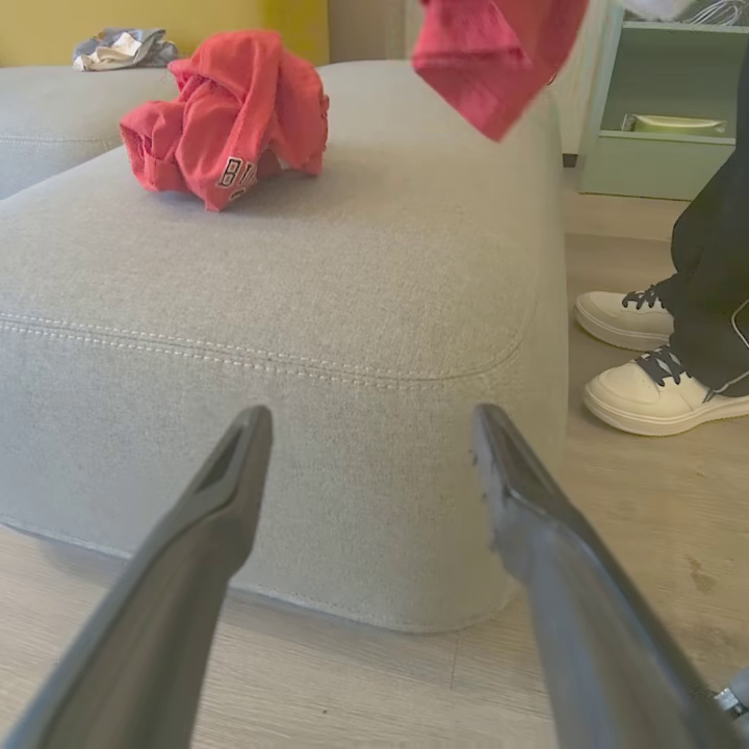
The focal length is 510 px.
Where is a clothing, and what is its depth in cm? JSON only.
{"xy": [239, 128], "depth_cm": 34.2}
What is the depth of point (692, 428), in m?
0.721
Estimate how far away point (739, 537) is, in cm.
58.5
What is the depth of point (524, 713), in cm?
44.3
